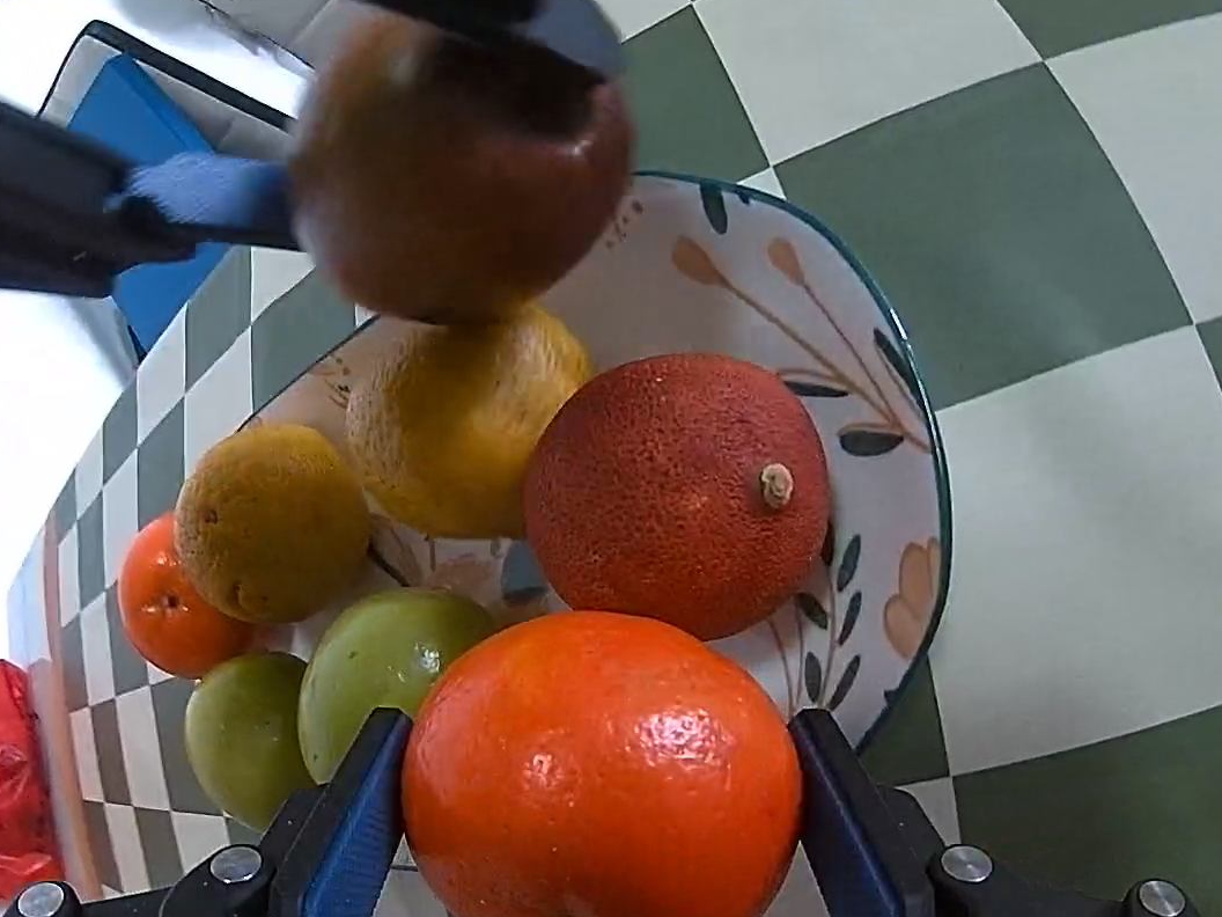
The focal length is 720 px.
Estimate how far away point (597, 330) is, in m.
0.174
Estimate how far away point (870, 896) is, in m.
0.073
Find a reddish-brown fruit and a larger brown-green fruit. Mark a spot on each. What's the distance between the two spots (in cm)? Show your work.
Reddish-brown fruit: pixel (676, 490), depth ≈ 11.0 cm
Larger brown-green fruit: pixel (458, 171), depth ≈ 9.8 cm
Gap in the image plane ≈ 5.9 cm
Depth gap = 11.0 - 9.8 = 1.2 cm
Total distance = √(gap in the image plane² + depth gap²) = √(5.9² + 1.2²) = 6.0 cm
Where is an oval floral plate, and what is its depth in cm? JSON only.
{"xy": [702, 265], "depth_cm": 15.2}
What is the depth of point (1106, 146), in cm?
11.3
